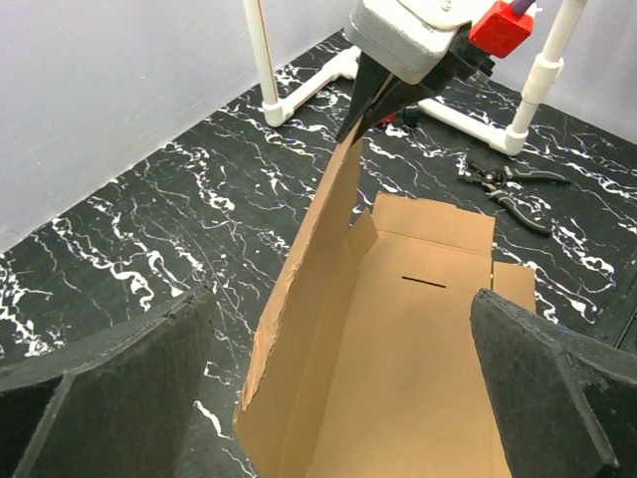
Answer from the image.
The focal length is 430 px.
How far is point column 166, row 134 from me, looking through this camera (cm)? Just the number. 76.7
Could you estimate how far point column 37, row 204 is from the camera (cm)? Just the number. 66.4
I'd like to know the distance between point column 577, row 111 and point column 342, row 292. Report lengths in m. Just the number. 0.568
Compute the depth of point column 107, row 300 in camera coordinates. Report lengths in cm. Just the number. 60.1
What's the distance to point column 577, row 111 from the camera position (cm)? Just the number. 74.0
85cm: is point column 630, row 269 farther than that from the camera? no
